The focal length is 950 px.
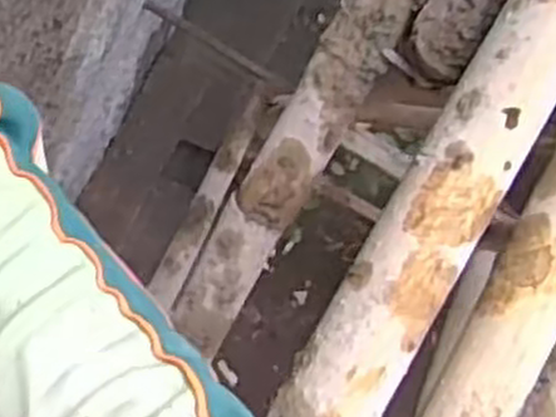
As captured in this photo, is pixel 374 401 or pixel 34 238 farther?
pixel 374 401

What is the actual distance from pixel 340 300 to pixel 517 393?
133 millimetres

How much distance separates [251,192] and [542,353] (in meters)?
0.308

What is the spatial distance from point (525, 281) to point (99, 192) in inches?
86.67

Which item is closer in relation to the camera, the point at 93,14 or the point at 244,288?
the point at 244,288

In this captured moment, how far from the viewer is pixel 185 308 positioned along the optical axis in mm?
937

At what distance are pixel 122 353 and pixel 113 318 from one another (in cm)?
1.4

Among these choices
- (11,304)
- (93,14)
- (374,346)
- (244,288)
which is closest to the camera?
(11,304)

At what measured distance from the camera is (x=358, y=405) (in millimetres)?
638

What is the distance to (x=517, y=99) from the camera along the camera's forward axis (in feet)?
2.196

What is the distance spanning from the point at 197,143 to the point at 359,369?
214.4cm

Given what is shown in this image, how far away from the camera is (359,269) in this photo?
0.662 m

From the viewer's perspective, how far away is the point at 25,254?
14.80 inches

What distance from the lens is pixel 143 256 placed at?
2773 millimetres

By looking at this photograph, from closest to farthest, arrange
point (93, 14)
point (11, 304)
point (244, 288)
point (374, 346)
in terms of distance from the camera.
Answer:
point (11, 304) < point (374, 346) < point (244, 288) < point (93, 14)

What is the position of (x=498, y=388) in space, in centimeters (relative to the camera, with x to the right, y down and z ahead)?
(14.8, 12.1, 65.7)

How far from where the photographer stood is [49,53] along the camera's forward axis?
1.430m

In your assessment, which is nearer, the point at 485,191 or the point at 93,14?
the point at 485,191

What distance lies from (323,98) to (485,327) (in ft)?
0.828

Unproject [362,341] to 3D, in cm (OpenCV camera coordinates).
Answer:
(5.5, 8.7, 63.8)

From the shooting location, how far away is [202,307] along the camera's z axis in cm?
92.0

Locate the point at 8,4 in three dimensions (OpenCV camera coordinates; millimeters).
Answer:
(-328, -248, 1124)

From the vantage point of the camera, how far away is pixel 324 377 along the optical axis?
2.083 ft
